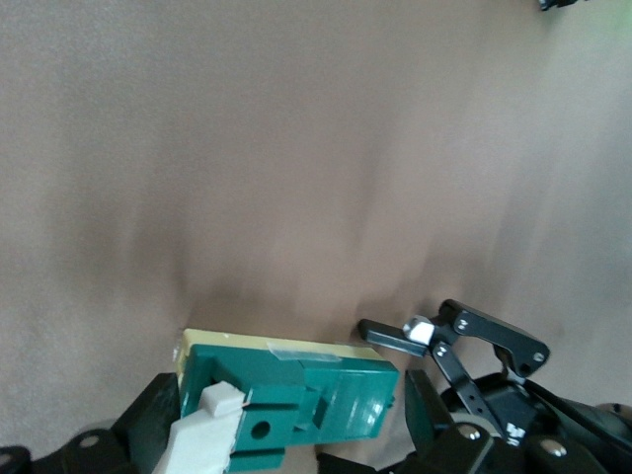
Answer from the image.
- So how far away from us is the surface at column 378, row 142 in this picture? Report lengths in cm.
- 21.2 cm
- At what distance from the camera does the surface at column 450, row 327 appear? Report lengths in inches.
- 8.6 in
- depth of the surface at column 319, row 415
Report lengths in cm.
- 18.8 cm
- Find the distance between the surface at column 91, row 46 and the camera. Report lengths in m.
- 0.142 m
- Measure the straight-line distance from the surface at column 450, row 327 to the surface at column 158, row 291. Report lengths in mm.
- 158 mm
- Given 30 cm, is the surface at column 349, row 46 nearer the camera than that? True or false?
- true
